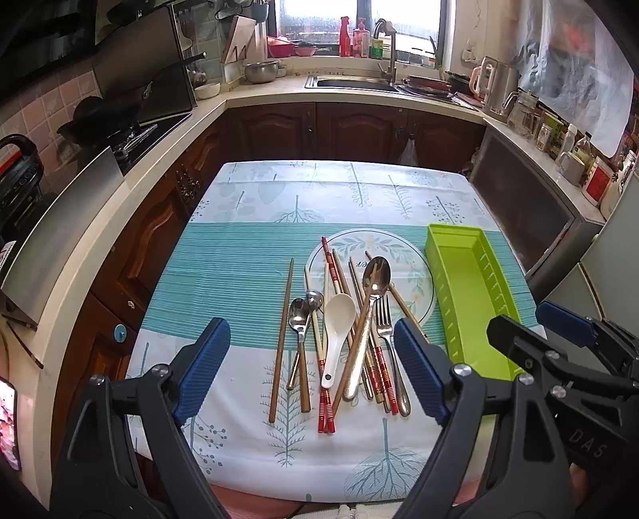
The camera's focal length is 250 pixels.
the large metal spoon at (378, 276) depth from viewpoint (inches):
13.5
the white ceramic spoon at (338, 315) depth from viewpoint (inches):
12.2
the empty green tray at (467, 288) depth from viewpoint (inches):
13.3
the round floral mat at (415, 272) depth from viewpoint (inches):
14.4
